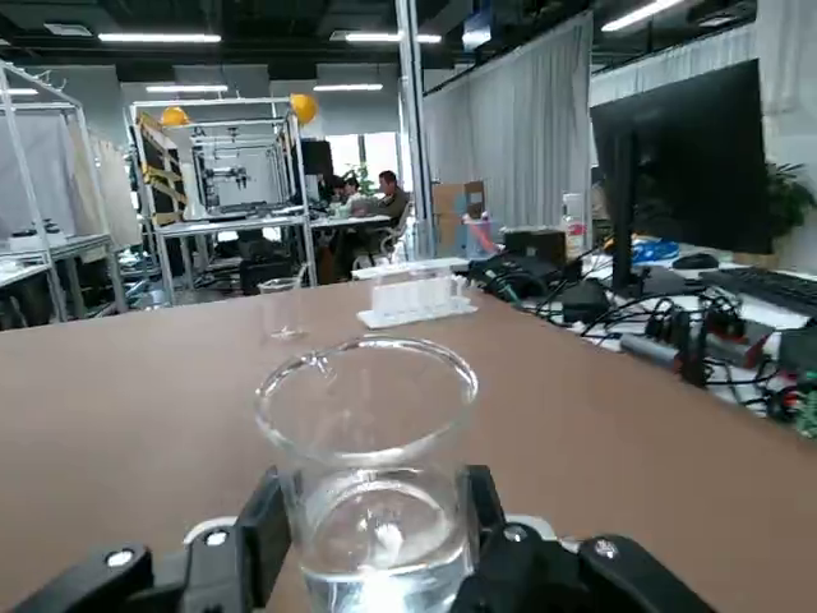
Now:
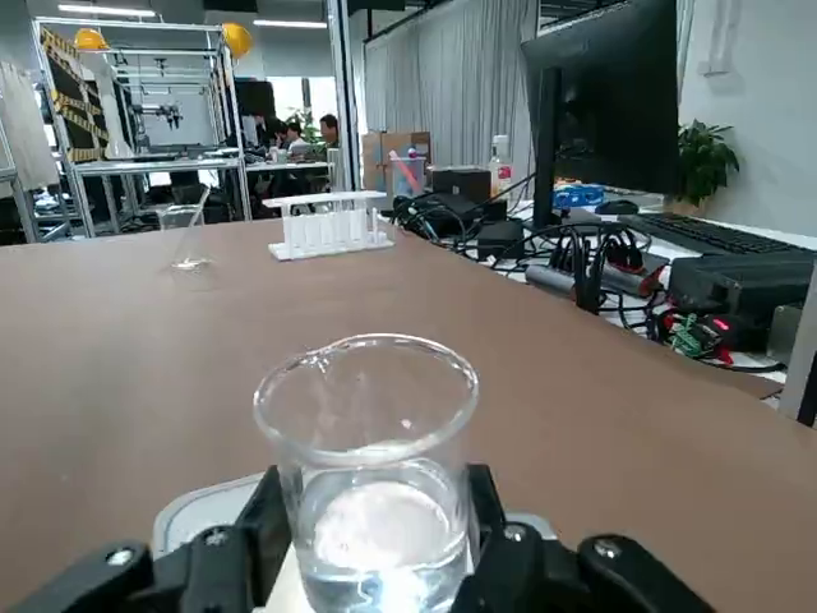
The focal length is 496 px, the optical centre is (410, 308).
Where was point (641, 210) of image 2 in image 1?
[722, 263]
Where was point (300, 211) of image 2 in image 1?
[389, 281]
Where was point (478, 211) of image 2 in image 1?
[557, 274]
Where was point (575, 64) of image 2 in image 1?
[650, 128]
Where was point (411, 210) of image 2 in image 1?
[490, 273]
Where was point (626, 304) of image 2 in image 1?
[734, 377]
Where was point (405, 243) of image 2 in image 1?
[488, 308]
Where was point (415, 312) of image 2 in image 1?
[517, 387]
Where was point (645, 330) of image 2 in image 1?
[761, 407]
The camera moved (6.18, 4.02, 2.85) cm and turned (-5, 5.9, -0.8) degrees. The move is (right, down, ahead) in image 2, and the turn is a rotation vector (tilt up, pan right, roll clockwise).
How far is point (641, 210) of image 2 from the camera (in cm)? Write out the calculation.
Same point in image 1: (722, 263)
Lens distortion: small
Without the rotation = (722, 263) rotated by (5, -5.9, 0.8) degrees = (659, 227)
Disparity in x = 659 − 641 = 18 px
Pixels from centre = 659 − 410 = 249 px
Depth = (focal length × move right − pixels from centre × move ahead) / disparity = (496 × 6.18 − 249 × 2.85) / 18 = (3065.28 − 709.65) / 18 = 2355.63 / 18 = 130.9 cm
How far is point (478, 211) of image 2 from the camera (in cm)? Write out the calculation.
Same point in image 1: (557, 274)
Lens distortion: small
Without the rotation = (557, 274) rotated by (5, -5.9, 0.8) degrees = (505, 233)
Disparity in x = 505 − 478 = 27 px
Pixels from centre = 505 − 410 = 95 px
Depth = (focal length × move right − pixels from centre × move ahead) / disparity = (496 × 6.18 − 95 × 2.85) / 27 = (3065.28 − 270.75) / 27 = 2794.53 / 27 = 103.5 cm
